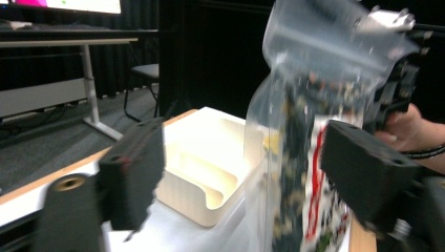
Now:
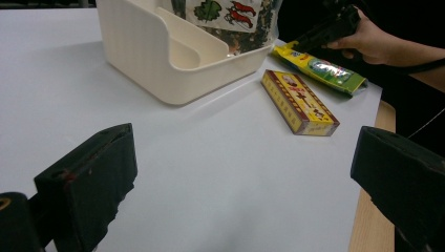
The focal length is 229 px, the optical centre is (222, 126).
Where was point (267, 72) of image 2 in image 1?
[265, 177]
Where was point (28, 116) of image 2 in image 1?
out of view
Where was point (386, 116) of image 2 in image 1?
hidden
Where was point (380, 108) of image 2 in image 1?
hidden
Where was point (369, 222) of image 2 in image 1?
out of view
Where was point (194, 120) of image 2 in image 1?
[225, 235]
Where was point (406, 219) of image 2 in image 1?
on the gripper
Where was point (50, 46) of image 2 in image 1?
hidden
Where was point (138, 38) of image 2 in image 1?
[183, 192]
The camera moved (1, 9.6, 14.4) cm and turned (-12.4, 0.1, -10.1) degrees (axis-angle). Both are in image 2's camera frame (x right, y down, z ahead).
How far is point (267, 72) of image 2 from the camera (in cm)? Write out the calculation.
In image 1: (265, 177)
Lens distortion: small
With the camera's turn undone = (265, 177) rotated by (12.4, -0.1, 10.1) degrees = (258, 133)
Disparity in y = 133 - 72 = 61 px
Pixels from centre = 133 - 126 = 7 px
Depth = (focal length · move down - pixels from centre · move ahead) / disparity = (229 · 9.6 - 7 · 14.4) / 61 = (2198.4 - 100.8) / 61 = 2097.6 / 61 = 34.4 cm
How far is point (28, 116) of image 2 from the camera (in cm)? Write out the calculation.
In image 1: out of view, so can't triangulate
Depth ≈ 19.1 cm
